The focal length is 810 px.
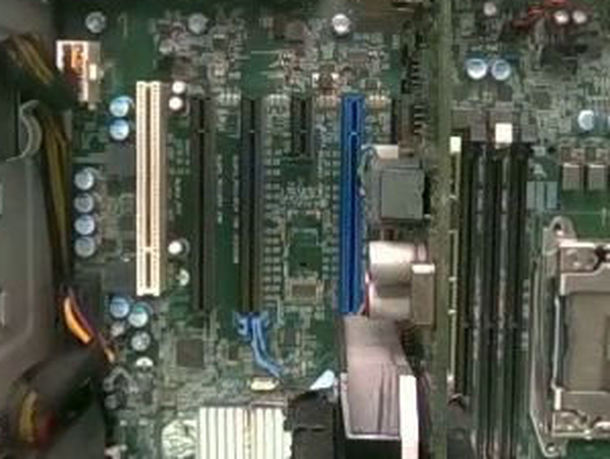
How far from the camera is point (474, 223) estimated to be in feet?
1.08

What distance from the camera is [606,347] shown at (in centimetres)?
33.4

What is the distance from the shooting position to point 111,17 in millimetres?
325

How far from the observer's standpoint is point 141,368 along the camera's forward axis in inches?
13.38

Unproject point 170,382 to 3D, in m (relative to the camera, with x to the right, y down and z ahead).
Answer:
(-0.056, 0.064, 0.341)

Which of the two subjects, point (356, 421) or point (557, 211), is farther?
point (557, 211)

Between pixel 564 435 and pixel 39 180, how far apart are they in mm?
238

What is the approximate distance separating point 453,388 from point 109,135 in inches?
6.93

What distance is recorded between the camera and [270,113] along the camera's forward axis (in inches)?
12.93

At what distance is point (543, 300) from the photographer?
333mm

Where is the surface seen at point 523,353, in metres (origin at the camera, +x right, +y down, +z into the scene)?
(0.092, 0.052, 0.337)

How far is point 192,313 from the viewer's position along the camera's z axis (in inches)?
13.24

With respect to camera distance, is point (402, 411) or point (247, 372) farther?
point (247, 372)

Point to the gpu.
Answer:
(384, 304)

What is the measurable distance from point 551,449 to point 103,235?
20.9cm

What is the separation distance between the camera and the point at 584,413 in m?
0.34

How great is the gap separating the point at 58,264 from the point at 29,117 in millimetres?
69
